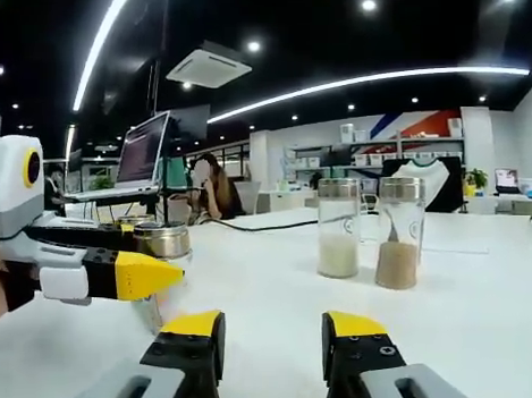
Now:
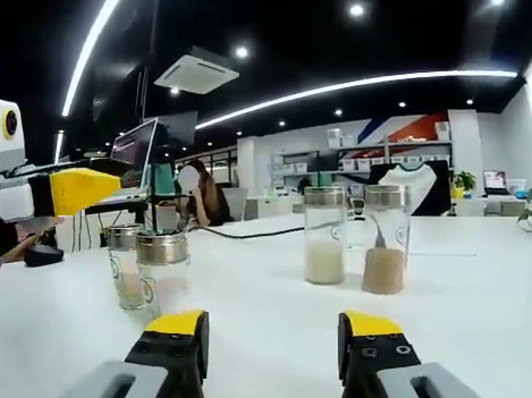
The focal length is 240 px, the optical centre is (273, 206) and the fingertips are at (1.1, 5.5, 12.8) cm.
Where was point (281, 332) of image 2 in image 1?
[294, 326]
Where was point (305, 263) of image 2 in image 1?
[319, 256]
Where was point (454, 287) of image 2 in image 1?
[466, 283]
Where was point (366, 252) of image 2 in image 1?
[380, 246]
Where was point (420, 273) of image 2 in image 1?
[432, 269]
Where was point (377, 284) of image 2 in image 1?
[389, 278]
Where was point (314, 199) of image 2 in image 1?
[328, 190]
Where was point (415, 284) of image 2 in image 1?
[428, 279]
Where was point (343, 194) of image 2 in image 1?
[356, 187]
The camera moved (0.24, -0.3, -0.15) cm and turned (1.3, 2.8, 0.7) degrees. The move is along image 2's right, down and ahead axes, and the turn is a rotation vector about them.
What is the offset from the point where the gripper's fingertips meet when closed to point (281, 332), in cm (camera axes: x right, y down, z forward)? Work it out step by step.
Same point in image 1: (294, 326)
Lens distortion: too large to triangulate
Estimated depth ~ 18.5 cm
Right of the camera ~ 0.7 cm
Down from the camera ~ 10.8 cm
From the fingertips = (right, down, depth) - fingertips = (0.7, 10.8, 18.5) - (1.1, 5.5, 12.8) = (-0.4, 5.3, 5.7) cm
Would closing now pinch that exact spot? no
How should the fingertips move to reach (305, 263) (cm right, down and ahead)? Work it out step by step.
Same point in image 1: (319, 256)
Lens distortion: small
Without the rotation = (319, 256) rotated by (-1.3, -2.8, -0.7) degrees = (308, 261)
Shift in x = 308 - 305 = 3 px, too small to triangulate
Estimated depth ~ 30.7 cm
Right of the camera ~ 4.2 cm
Down from the camera ~ 7.5 cm
From the fingertips = (right, down, depth) - fingertips = (4.2, 7.5, 30.7) - (1.1, 5.5, 12.8) = (3.1, 2.0, 17.9) cm
Would closing now pinch that exact spot? no
